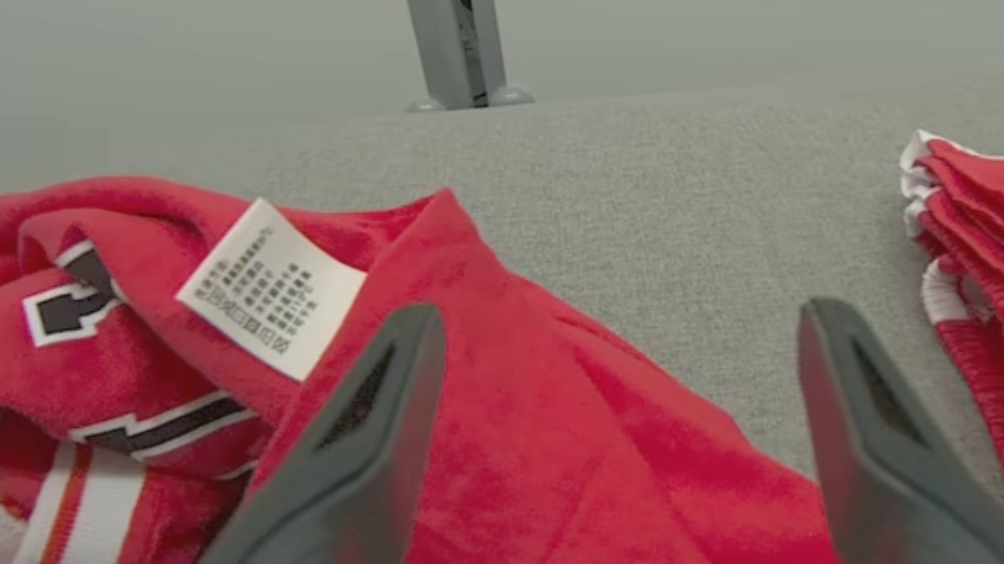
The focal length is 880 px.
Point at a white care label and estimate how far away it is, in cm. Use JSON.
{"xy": [272, 288], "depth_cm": 17.5}
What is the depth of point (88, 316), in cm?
18.2
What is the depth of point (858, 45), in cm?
73.7
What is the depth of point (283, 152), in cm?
41.5
